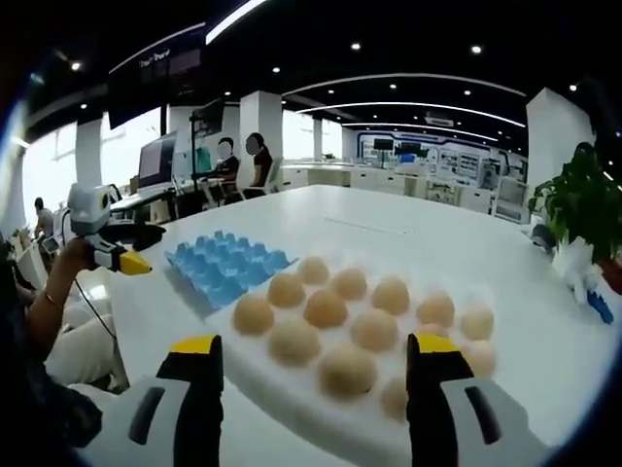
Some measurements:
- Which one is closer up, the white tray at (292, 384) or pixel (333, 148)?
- The white tray at (292, 384)
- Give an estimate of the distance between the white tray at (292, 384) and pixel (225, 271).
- 7.2 inches
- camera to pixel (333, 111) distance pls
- 231.2 inches
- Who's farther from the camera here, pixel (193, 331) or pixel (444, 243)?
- Pixel (444, 243)
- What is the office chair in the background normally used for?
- Sitting on
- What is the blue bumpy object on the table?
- An egg tray
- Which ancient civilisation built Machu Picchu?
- The Inca
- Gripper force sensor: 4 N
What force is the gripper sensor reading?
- 4 N
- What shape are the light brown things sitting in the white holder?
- They are rounded, like ovals.
